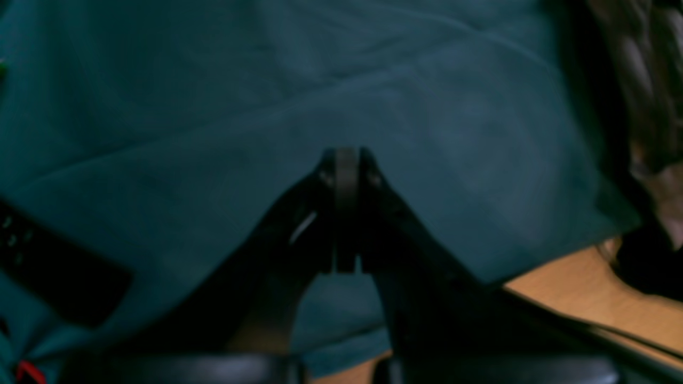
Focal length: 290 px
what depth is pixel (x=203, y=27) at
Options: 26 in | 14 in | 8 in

8 in

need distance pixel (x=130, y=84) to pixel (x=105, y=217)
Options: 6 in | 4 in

4 in

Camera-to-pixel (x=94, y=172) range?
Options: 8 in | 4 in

8 in

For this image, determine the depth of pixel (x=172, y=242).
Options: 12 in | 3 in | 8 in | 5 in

8 in

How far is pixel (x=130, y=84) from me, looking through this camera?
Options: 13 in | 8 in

8 in

